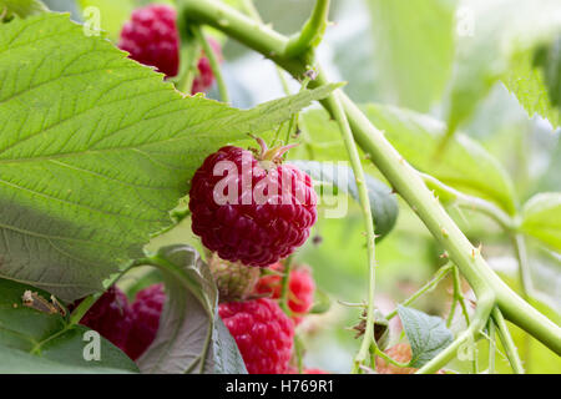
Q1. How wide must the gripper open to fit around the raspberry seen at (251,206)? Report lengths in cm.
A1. 2.0 cm.

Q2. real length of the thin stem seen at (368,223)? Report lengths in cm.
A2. 4.3 cm.

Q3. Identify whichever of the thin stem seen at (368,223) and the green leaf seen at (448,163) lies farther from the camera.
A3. The green leaf.

